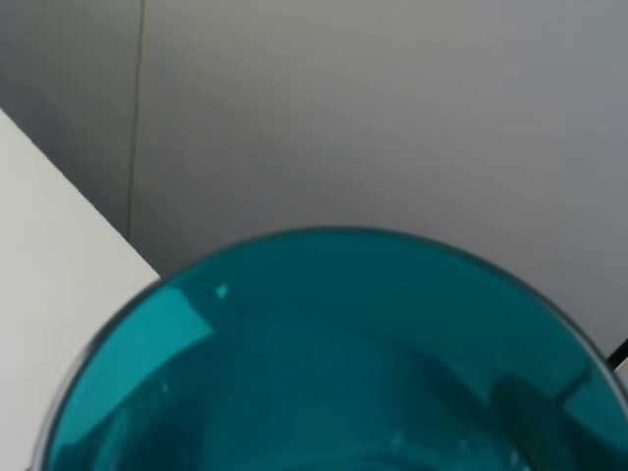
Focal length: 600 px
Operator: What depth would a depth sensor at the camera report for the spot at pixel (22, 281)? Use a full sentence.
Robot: The spot at pixel (22, 281) lies at roughly 28.4 cm from the camera.
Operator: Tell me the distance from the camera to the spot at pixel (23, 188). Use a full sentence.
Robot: The spot at pixel (23, 188) sits 31.8 cm from the camera.
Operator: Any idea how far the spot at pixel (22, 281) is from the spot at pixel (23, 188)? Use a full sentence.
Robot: In the real scene, the spot at pixel (22, 281) and the spot at pixel (23, 188) are separated by 6.0 cm, point to point.
